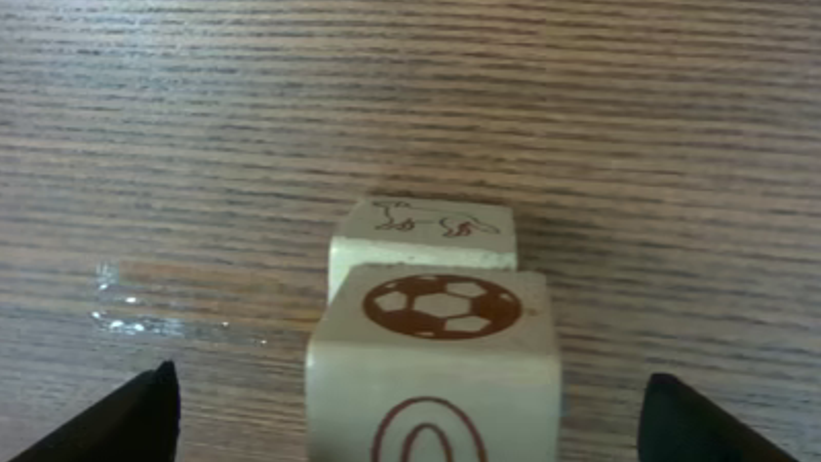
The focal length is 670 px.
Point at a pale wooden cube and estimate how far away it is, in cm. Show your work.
Position in the image: (436, 356)
Edges: (306, 398), (561, 398)
Span in pixels = 561 - 306 = 255 px
Real span ≈ 3.2 cm
Depth = focal length × real span / span in pixels = 670 × 3.2 / 255 = 8.4 cm
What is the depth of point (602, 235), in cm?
13.3
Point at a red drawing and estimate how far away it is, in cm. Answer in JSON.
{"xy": [425, 415], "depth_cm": 8.2}
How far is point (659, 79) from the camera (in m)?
0.125
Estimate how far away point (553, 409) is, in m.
0.082
